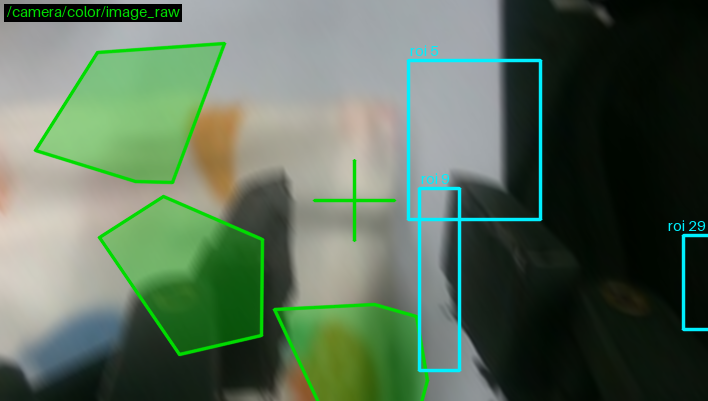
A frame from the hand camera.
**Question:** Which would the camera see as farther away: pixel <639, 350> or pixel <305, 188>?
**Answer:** pixel <305, 188>

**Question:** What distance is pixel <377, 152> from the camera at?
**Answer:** 15.1 cm

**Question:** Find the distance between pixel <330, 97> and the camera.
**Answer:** 15.8 cm

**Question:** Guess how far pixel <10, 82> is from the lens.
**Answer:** 15.6 cm

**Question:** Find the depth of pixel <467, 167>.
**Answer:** 15.0 cm

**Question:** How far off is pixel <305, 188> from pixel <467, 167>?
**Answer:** 4.9 cm

